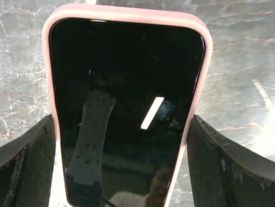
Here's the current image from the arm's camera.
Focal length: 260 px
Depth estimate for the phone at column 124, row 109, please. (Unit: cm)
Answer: approximately 13.7 centimeters
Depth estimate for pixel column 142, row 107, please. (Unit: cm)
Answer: approximately 13.5 centimeters
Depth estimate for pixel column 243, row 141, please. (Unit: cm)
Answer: approximately 23.9 centimeters
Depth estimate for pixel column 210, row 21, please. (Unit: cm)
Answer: approximately 19.6 centimeters
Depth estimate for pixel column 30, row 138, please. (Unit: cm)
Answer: approximately 10.7 centimeters
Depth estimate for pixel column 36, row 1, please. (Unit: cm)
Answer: approximately 18.5 centimeters
